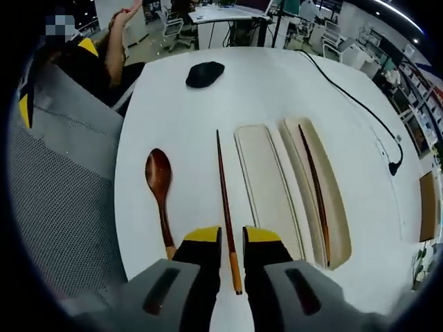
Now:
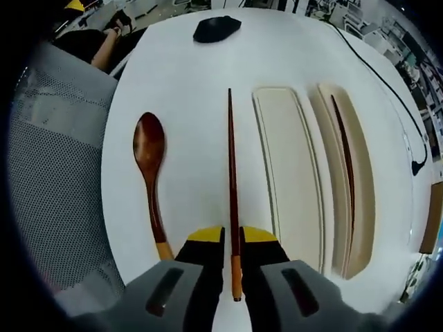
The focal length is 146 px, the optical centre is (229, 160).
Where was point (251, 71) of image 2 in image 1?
[233, 113]
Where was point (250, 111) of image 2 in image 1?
[232, 146]
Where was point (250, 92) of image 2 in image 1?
[232, 131]
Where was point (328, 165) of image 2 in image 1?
[296, 180]
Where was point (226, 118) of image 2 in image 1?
[215, 153]
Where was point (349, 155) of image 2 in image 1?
[314, 170]
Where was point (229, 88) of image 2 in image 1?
[217, 130]
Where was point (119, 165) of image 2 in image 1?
[132, 189]
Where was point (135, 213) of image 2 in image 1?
[147, 226]
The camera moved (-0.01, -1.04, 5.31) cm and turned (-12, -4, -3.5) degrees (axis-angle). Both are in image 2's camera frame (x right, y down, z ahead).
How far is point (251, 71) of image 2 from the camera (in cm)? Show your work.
In image 1: (233, 113)
Lens distortion: too large to triangulate
Depth by eye ≈ 16.3 cm
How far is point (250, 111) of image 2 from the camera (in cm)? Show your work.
In image 1: (232, 146)
Lens distortion: small
Corrected for the turn = (232, 146) rotated by (12, 4, 3.5) degrees = (244, 114)
Parallax in x = 244 - 250 = -6 px, too small to triangulate
Depth by eye ≈ 14.8 cm
